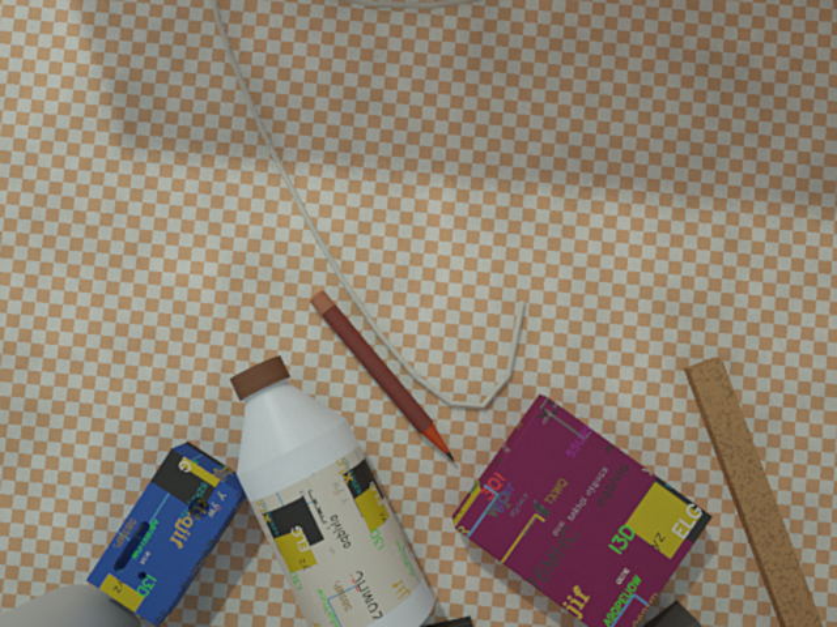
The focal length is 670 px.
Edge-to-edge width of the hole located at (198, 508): 0.5 in
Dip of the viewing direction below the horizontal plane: 87°
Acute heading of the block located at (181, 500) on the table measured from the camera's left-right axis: 58°
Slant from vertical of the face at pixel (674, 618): 0°
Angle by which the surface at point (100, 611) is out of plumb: 5°
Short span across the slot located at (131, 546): 0.2 in
